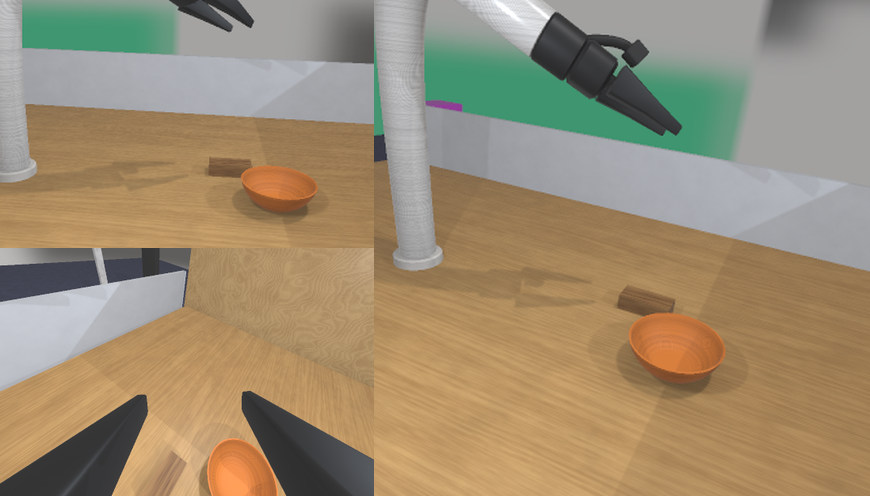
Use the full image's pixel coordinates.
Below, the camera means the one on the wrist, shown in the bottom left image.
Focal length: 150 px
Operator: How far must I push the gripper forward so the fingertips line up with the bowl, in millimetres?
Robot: 184
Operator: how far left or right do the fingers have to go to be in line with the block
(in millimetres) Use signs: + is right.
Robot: -57
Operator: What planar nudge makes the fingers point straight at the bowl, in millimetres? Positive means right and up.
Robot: (106, -283)
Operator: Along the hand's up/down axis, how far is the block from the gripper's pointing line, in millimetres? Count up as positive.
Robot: -247
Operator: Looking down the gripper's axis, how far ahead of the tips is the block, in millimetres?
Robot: 146
